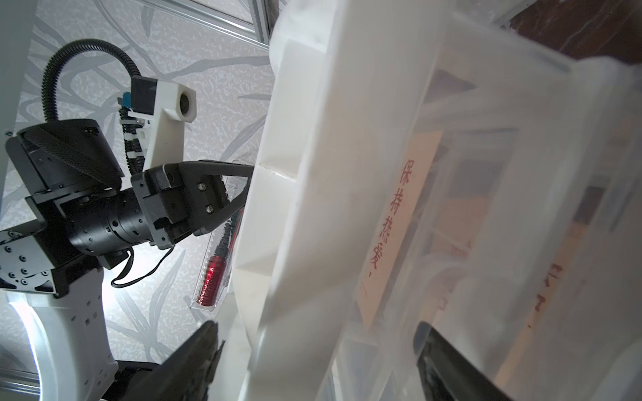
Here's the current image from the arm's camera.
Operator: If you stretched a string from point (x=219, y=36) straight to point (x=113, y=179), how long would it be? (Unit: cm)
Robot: 53.1 centimetres.
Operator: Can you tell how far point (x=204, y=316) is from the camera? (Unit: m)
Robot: 0.667 metres.
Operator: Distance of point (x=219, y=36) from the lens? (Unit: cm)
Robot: 59.2 centimetres.
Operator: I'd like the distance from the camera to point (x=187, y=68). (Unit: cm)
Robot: 59.6 centimetres.
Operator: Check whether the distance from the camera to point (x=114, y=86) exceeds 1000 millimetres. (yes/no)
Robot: No.
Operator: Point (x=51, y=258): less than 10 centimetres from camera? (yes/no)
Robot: No.
